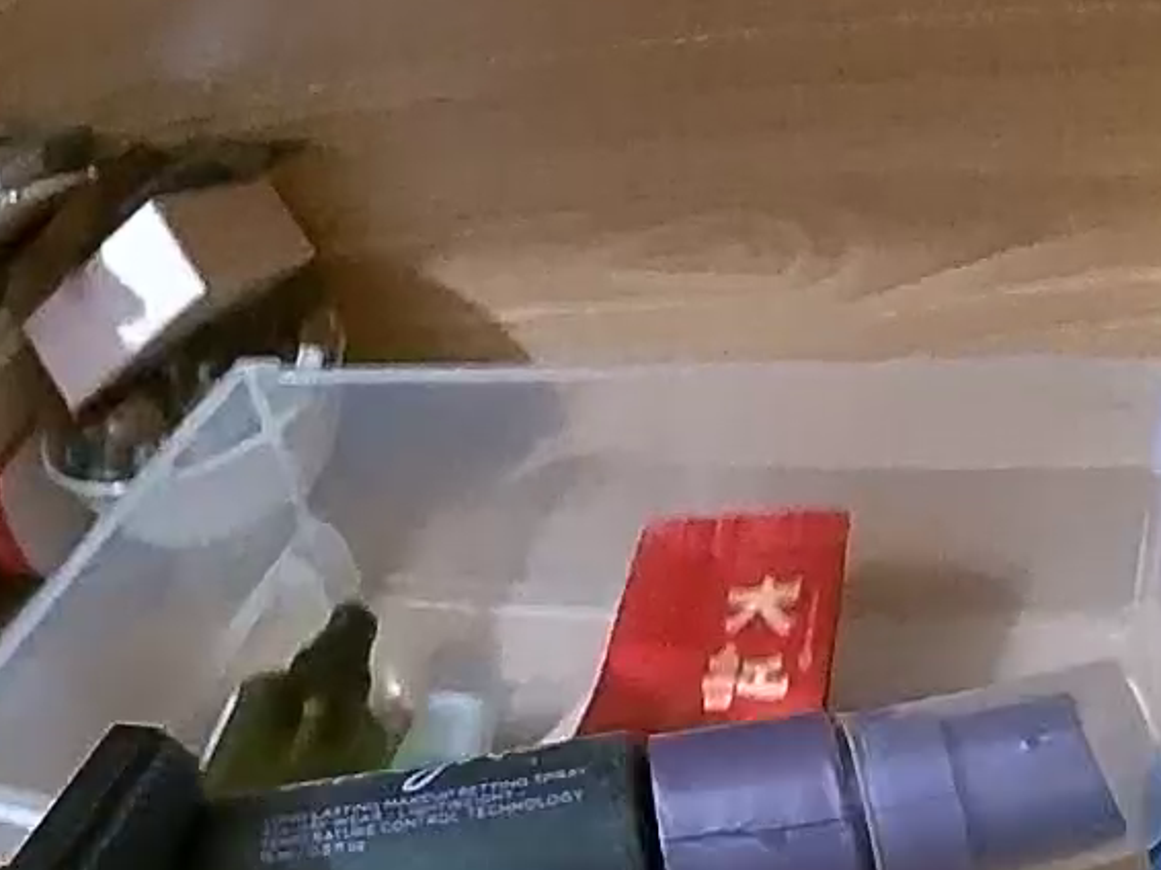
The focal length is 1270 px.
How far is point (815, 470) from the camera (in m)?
0.322
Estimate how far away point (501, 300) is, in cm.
42.7
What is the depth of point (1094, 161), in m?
0.358
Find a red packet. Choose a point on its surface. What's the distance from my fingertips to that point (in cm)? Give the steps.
Where the fingertips would meet: pixel (676, 759), depth ~ 12.9 cm
Red packet: pixel (731, 606), depth ~ 29.5 cm
Ahead = object depth - fingertip depth = 29.5 - 12.9 = 16.6 cm
Right of the fingertips ~ 1.4 cm
Down from the fingertips ~ 0.9 cm
Distance = sqrt(ahead**2 + right**2 + down**2) = sqrt(16.6**2 + 1.4**2 + 0.9**2) = 16.7 cm
